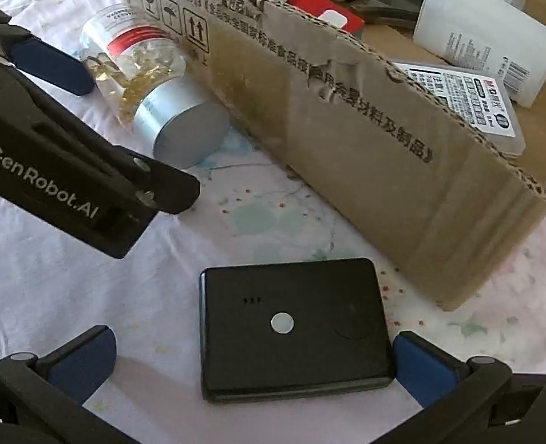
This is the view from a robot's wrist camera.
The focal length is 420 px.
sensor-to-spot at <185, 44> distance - 20 centimetres
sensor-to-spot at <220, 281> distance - 15 centimetres
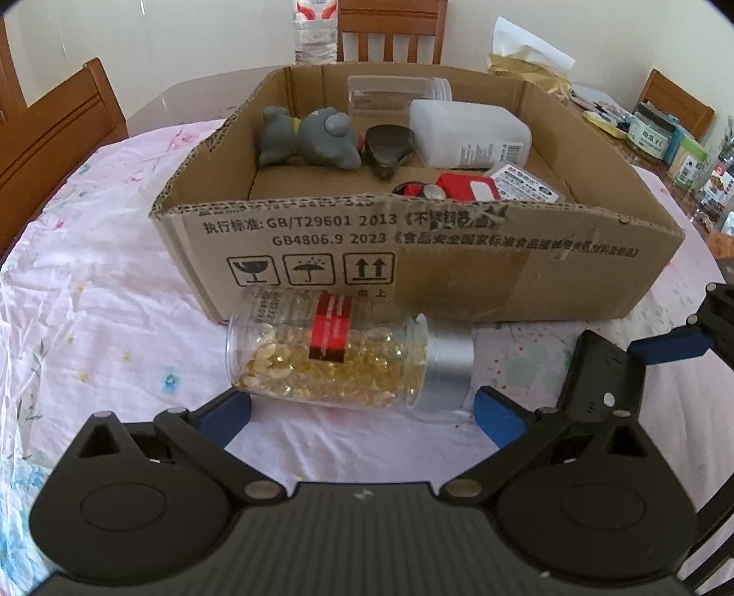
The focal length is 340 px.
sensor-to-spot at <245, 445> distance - 14 centimetres
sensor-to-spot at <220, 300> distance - 15 centimetres
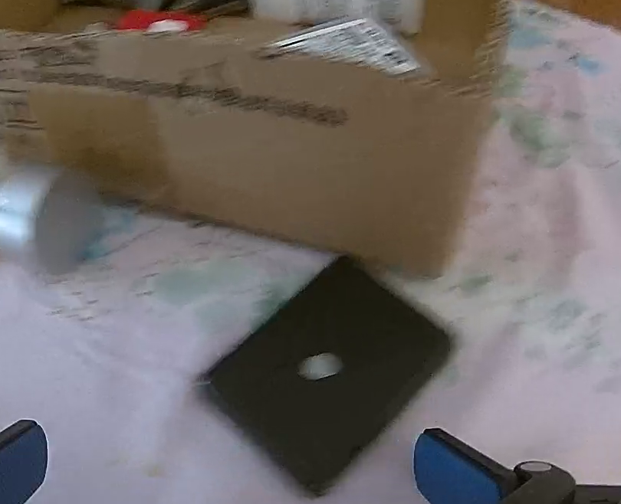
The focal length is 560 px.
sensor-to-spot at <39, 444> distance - 11 centimetres
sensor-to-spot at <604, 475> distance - 15 centimetres
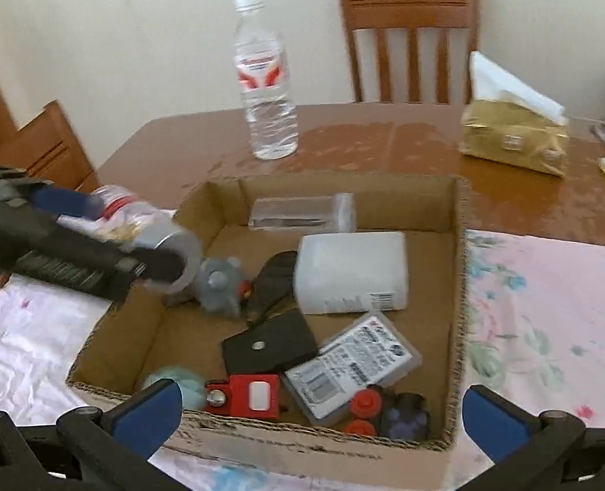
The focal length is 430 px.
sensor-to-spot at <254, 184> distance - 42 centimetres
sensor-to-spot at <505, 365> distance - 29 centimetres
